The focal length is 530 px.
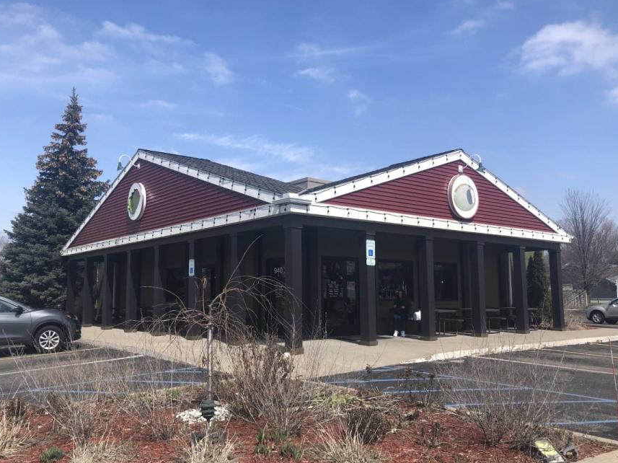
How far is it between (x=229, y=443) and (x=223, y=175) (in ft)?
34.4

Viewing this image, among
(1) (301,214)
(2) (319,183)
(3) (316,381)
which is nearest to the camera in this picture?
(3) (316,381)

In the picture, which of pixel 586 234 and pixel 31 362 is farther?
pixel 586 234

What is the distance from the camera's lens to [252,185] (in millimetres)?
12905

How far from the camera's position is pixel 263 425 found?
17.7 feet

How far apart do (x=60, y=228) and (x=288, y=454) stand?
25.8 metres

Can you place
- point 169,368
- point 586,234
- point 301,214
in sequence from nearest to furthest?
1. point 169,368
2. point 301,214
3. point 586,234

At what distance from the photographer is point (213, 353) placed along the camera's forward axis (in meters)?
5.77

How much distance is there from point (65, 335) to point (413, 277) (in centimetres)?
1100

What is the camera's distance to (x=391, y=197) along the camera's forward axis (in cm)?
1425

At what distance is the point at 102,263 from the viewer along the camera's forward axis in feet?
80.6

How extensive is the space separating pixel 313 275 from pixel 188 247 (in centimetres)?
558

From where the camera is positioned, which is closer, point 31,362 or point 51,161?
point 31,362

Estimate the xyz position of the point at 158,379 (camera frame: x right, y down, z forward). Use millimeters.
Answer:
(-1918, 1886, 6677)

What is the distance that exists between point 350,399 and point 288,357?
913mm

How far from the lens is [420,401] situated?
6412 millimetres

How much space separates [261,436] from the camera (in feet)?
16.0

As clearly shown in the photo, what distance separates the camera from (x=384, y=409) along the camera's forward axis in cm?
560

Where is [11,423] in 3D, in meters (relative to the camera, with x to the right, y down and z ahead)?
(-2.99, 1.93, 5.25)

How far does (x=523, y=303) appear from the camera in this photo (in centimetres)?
1741

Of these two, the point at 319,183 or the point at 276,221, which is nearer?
the point at 276,221

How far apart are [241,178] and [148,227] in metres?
4.07

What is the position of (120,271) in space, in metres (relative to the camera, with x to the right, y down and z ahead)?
(-7.95, 1.69, 22.07)
